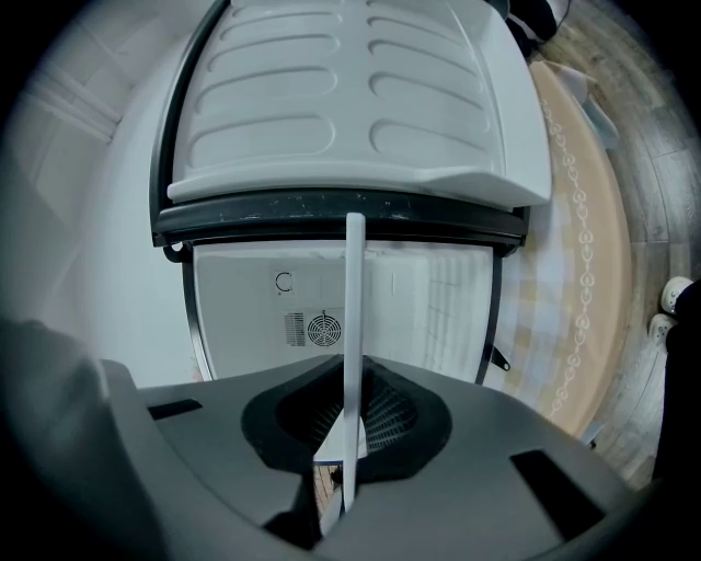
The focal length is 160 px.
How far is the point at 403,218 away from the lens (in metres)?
0.137

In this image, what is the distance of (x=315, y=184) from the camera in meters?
0.122

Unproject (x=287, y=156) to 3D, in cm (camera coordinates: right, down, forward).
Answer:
(-5.6, -10.5, 11.9)

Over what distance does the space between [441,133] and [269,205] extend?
0.184m

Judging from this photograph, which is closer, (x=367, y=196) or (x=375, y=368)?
(x=375, y=368)

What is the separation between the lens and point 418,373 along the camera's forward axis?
0.079 m

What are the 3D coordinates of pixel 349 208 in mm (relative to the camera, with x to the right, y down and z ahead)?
(-2, -56, 129)

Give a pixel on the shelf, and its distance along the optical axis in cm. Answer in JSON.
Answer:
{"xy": [353, 319], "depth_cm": 8.8}

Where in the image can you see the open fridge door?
(362, 100)

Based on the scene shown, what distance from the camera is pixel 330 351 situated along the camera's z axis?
420 mm

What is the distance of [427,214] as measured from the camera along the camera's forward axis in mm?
139

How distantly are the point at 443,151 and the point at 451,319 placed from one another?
0.298 meters

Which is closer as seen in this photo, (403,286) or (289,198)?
(289,198)

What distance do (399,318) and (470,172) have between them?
41.1 centimetres

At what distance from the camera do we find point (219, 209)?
4.47 inches

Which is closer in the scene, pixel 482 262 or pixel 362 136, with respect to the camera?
pixel 362 136

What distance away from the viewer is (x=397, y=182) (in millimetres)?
123

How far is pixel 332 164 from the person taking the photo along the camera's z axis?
11.1cm

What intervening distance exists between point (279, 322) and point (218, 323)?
20.6cm
